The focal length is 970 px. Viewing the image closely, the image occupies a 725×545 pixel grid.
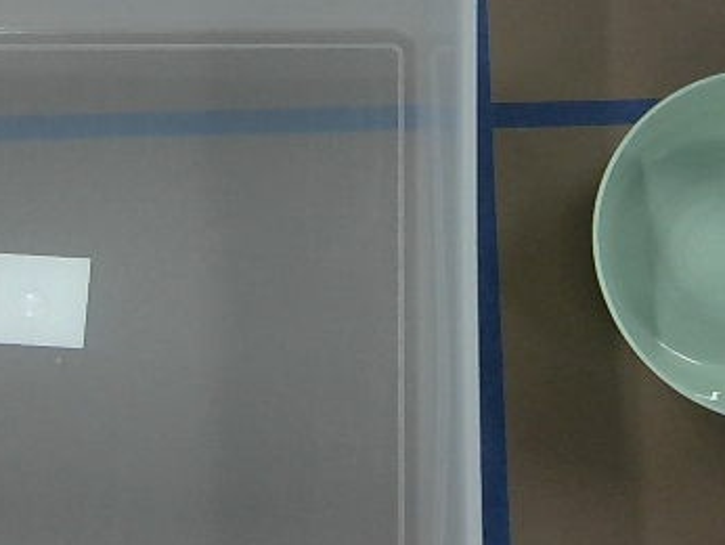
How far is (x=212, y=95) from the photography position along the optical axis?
378 mm

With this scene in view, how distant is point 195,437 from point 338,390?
57 millimetres

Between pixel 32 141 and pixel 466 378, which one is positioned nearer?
pixel 466 378

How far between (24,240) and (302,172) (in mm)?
112

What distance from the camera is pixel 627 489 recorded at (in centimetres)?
37.5

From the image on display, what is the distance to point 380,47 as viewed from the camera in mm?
379

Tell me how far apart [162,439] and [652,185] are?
210 mm

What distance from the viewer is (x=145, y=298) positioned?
14.71 inches

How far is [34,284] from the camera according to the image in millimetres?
373

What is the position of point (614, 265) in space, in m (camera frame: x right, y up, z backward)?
(0.094, 0.003, -0.373)

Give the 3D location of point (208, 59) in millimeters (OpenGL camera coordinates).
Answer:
(-61, 84, -378)

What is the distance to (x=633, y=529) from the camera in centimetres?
37.4

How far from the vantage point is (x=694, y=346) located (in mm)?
377

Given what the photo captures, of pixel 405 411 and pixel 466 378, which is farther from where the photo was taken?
pixel 405 411

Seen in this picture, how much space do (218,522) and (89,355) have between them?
0.080 meters

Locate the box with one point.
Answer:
[455, 311]

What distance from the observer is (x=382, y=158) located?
37.8 cm
